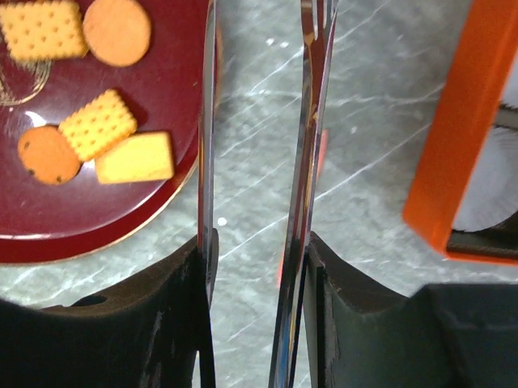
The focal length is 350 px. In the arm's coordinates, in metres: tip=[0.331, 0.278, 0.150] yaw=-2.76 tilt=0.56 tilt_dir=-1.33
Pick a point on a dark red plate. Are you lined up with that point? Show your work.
Dark red plate: pixel (0, 218)
Spot straight below the gripper: (251, 161)
Error right in the picture ~ -0.197 m
Error up in the picture ~ -0.039 m
Picture right, in the arm's axes = (cos(yaw), sin(yaw)) = (cos(-2.76), sin(-2.76)) = (-0.928, -0.372)
Picture up, in the arm's axes = (-sin(yaw), cos(yaw)) = (0.372, -0.928)
Move = error right * picture right + error up * picture up = -0.197 * (-0.928, -0.372) + (-0.039) * (0.372, -0.928) = (0.168, 0.109) m
Goal = tip + move = (0.331, 0.278) + (0.168, 0.109) = (0.499, 0.387) m
Distance to move = sqrt(0.168**2 + 0.109**2) = 0.200 m
Lined up (within 0.02 m)? 0.200 >= 0.02, so no
